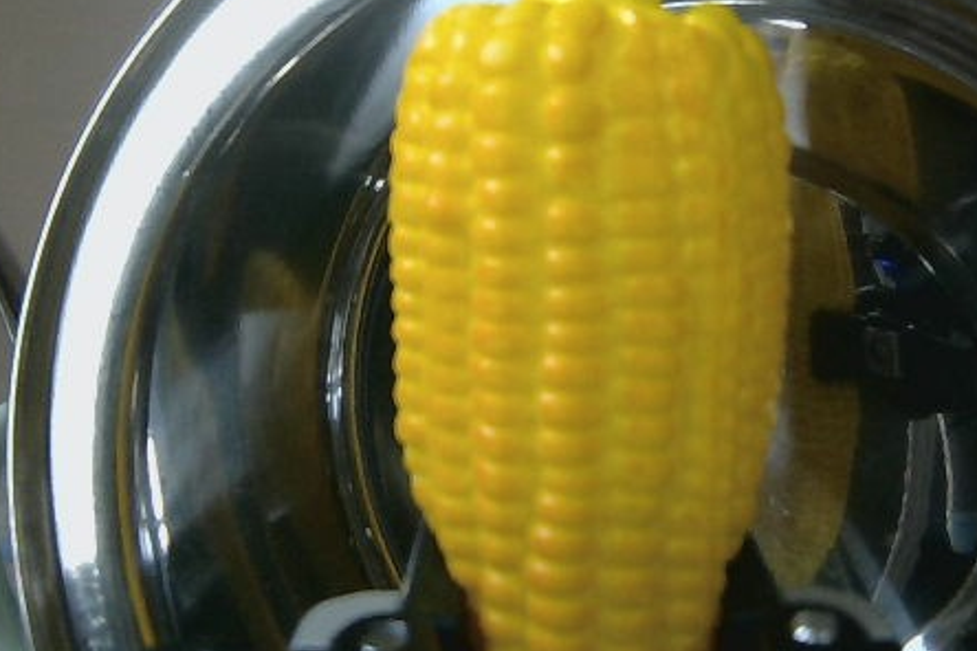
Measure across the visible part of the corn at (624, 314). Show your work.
Physical size: about 4.9 cm
Endpoints: (394, 314), (784, 314)
Size in the image = 784 - 394 = 390 px
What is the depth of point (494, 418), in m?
0.122
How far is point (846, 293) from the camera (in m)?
0.225
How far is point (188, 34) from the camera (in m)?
0.185
